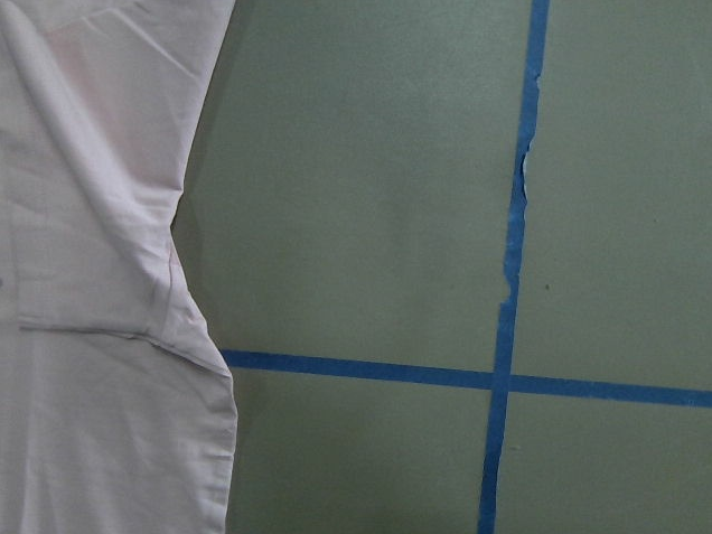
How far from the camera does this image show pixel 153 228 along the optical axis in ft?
0.929

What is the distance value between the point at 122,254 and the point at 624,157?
28.8 cm

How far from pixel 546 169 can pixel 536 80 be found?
0.169ft

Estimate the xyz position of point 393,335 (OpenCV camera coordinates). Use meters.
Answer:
(0.021, 0.039, 0.296)

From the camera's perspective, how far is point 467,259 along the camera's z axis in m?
0.296

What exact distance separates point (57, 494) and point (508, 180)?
311 millimetres

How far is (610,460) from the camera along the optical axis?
299mm

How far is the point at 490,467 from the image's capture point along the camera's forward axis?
0.297 m

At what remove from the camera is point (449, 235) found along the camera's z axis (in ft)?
0.969

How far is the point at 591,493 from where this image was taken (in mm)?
299

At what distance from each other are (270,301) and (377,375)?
7.4cm

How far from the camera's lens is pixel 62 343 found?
0.290 meters

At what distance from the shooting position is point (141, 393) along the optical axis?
29.1cm

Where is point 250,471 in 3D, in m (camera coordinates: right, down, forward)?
(-0.060, 0.116, 0.294)

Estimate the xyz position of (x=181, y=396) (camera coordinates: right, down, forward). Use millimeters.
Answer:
(-97, 73, 291)

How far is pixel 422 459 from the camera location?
297mm

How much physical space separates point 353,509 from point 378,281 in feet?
0.430

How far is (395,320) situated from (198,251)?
0.118 meters
